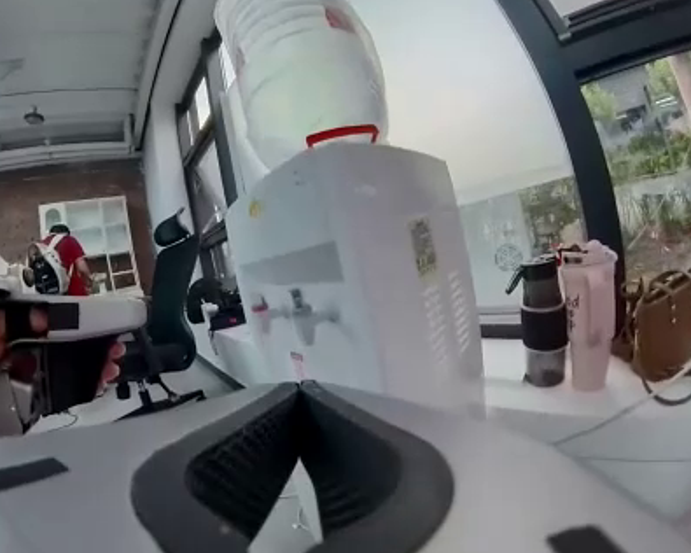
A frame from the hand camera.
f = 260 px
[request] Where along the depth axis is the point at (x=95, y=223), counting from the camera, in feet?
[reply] 6.9
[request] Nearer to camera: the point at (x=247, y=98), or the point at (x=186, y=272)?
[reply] point at (x=247, y=98)
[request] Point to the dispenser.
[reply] (x=350, y=266)
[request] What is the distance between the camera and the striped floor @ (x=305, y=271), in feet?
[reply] Not in frame
